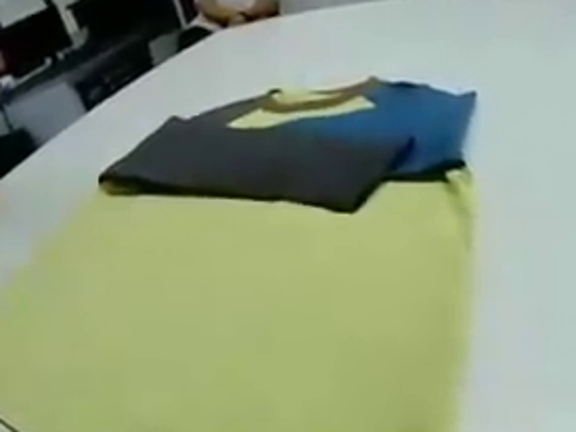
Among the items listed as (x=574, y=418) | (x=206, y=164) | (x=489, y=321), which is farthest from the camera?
(x=206, y=164)

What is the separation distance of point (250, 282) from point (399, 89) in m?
0.281

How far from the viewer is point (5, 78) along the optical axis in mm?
2304

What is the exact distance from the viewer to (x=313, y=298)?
227 mm

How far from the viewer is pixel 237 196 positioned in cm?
33.6

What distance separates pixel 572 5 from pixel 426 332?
854 millimetres

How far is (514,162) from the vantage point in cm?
28.4

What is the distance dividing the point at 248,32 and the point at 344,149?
0.804 m

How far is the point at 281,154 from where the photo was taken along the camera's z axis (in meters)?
0.367

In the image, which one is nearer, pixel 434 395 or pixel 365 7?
pixel 434 395

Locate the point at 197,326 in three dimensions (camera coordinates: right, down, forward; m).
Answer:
(-0.048, 0.059, 0.230)

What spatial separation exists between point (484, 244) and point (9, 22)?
5.162 metres

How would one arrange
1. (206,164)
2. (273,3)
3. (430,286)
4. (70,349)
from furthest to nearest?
(273,3) → (206,164) → (70,349) → (430,286)

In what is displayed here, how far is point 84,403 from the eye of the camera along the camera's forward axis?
0.200 metres

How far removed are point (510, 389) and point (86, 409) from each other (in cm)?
20.3

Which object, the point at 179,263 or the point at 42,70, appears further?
the point at 42,70

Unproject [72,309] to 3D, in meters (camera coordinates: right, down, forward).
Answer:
(-0.148, 0.062, 0.273)

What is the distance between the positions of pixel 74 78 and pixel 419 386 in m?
2.278

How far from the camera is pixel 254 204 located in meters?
0.321

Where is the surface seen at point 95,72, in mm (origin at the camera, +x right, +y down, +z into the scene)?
(-988, -771, 2074)

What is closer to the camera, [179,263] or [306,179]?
[179,263]

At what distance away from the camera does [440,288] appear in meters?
0.209

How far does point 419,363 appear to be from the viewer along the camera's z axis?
0.578ft
